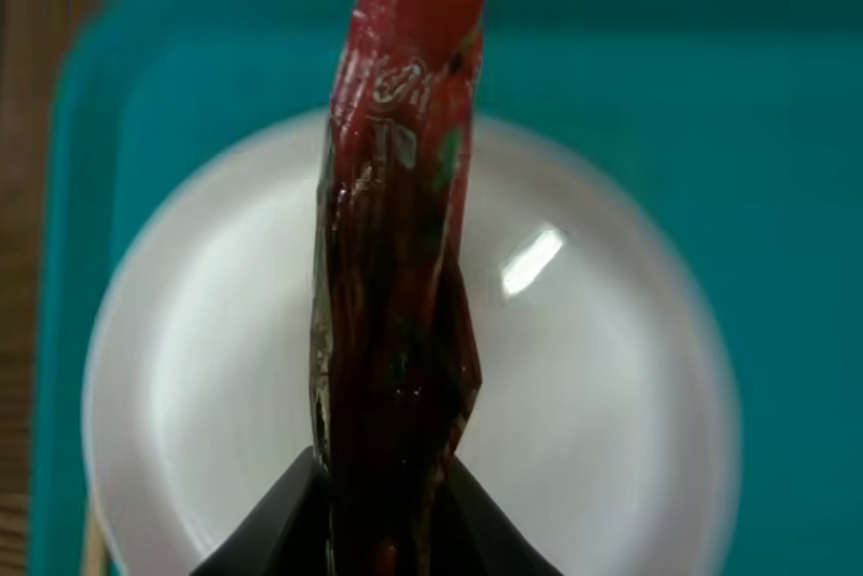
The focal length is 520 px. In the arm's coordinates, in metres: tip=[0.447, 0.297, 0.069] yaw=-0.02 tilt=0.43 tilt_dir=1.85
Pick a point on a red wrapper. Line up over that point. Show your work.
Red wrapper: at (397, 274)
Where the gripper would land: (374, 476)
Gap right in the image ≈ 0.005 m
Gap up in the image ≈ 0.037 m
Image right, in the arm's axes = (cos(yaw), sin(yaw)) = (cos(-0.02), sin(-0.02)) = (1.000, -0.020)
Image up, in the arm's axes = (-sin(yaw), cos(yaw)) = (0.020, 1.000)
Move = gap right × image right + gap up × image up = 0.005 × (1.000, -0.020) + 0.037 × (0.020, 1.000) = (0.006, 0.037) m
New position = tip + move = (0.447, 0.297) + (0.006, 0.037) = (0.453, 0.334) m
Distance to move = √(0.006² + 0.037²) = 0.037 m
Lined up before the move (within 0.02 m)? 0.037 ≥ 0.02, so no
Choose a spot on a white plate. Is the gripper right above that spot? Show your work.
White plate: at (590, 448)
Where the gripper would land: (374, 476)
Gap right in the image ≈ 0.053 m
Gap up in the image ≈ -0.013 m (as if seen from straight overhead; perspective puts the point's pixel above the landing spot)
Image right, in the arm's axes = (cos(yaw), sin(yaw)) = (cos(-0.02), sin(-0.02)) = (1.000, -0.020)
Image up, in the arm's axes = (-sin(yaw), cos(yaw)) = (0.020, 1.000)
Move = gap right × image right + gap up × image up = 0.053 × (1.000, -0.020) + (-0.013) × (0.020, 1.000) = (0.053, -0.014) m
New position = tip + move = (0.447, 0.297) + (0.053, -0.014) = (0.500, 0.283) m
Distance to move = √(0.053² + (-0.014)²) = 0.055 m
Lined up (within 0.02 m)? 0.055 ≥ 0.02, so no
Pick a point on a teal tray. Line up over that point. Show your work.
Teal tray: at (780, 111)
Where the gripper would land: (374, 476)
Gap right in the image ≈ 0.106 m
Gap up in the image ≈ 0.084 m
Image right, in the arm's axes = (cos(yaw), sin(yaw)) = (cos(-0.02), sin(-0.02)) = (1.000, -0.020)
Image up, in the arm's axes = (-sin(yaw), cos(yaw)) = (0.020, 1.000)
Move = gap right × image right + gap up × image up = 0.106 × (1.000, -0.020) + 0.084 × (0.020, 1.000) = (0.108, 0.082) m
New position = tip + move = (0.447, 0.297) + (0.108, 0.082) = (0.555, 0.379) m
Distance to move = √(0.108² + 0.082²) = 0.136 m
Lined up before the move (within 0.02 m)? 0.136 ≥ 0.02, so no
